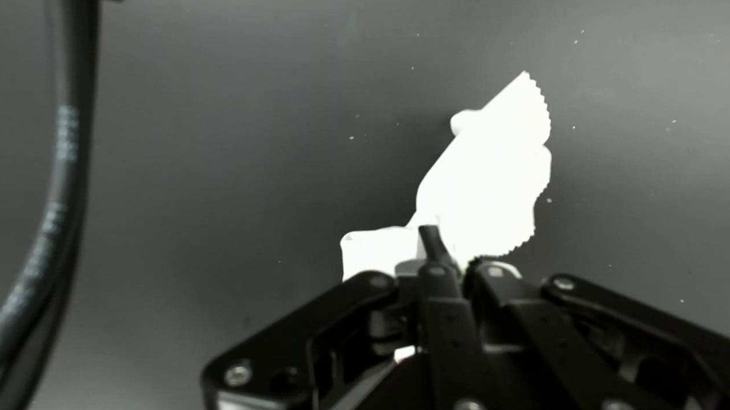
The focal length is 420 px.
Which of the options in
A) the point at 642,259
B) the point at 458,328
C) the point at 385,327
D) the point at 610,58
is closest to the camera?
the point at 458,328

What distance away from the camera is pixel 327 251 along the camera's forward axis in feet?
0.901

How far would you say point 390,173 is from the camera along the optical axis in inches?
10.08

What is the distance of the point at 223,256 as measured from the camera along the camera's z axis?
0.939 ft

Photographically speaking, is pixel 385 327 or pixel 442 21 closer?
pixel 385 327

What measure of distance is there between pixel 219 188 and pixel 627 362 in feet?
0.780

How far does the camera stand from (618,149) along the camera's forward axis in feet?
0.771

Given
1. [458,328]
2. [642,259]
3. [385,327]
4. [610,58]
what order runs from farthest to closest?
[642,259] → [610,58] → [385,327] → [458,328]

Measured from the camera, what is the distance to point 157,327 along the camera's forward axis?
308 mm

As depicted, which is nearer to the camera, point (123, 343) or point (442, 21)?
point (442, 21)

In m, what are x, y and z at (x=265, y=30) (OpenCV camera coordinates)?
(-0.058, -0.101, 0.245)

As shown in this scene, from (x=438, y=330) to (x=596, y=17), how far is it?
0.681ft

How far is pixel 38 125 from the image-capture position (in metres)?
0.282

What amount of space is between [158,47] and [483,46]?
19.2cm

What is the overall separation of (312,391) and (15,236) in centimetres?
32.6

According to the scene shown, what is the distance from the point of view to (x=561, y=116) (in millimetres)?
235

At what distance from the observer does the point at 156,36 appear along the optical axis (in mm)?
255

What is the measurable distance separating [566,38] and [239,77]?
18.5 centimetres

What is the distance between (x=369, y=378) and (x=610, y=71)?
0.208m

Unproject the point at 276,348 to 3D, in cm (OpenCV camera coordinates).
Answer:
(-1.9, 3.2, 9.2)

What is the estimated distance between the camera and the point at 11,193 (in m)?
0.298

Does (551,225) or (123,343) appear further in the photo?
(123,343)

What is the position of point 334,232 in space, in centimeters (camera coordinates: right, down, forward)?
(-1.9, 1.8, 27.1)
